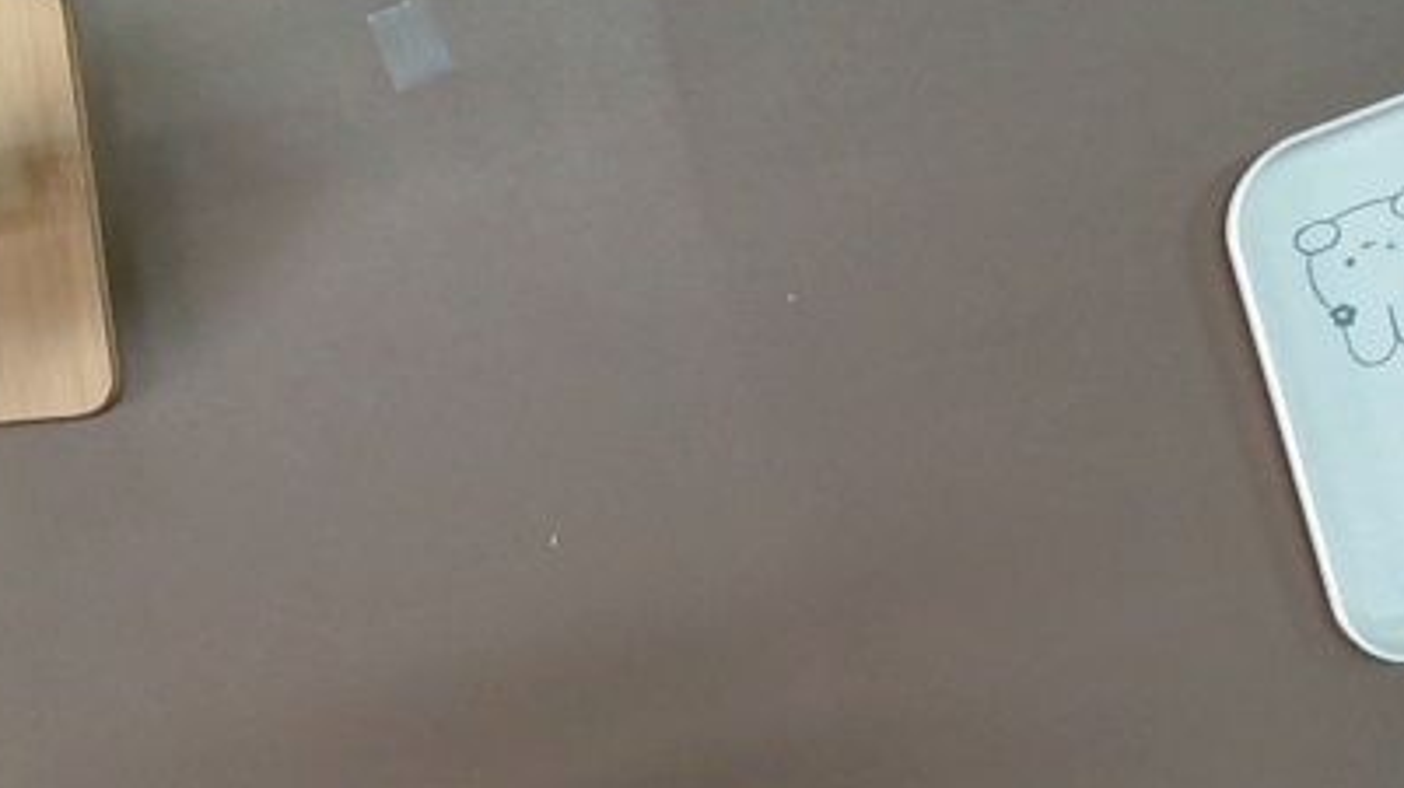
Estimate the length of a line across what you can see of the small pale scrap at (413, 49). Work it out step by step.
Physical size ≈ 3.1 cm
Edge pixels: (394, 4), (427, 81)
Size in pixels = √((427 - 394)² + (81 - 4)²) = 84 px
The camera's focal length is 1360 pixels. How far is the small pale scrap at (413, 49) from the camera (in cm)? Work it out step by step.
Distance = focal length × physical size / size in pixels = 1360 × 3.1 / 84 = 50.2 cm
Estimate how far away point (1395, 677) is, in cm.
56.0
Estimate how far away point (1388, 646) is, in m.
0.554
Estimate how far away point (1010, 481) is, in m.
0.541
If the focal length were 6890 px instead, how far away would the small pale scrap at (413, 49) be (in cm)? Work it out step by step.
Distance = focal length × physical size / size in pixels = 6890 × 3.1 / 84 = 254.3 cm
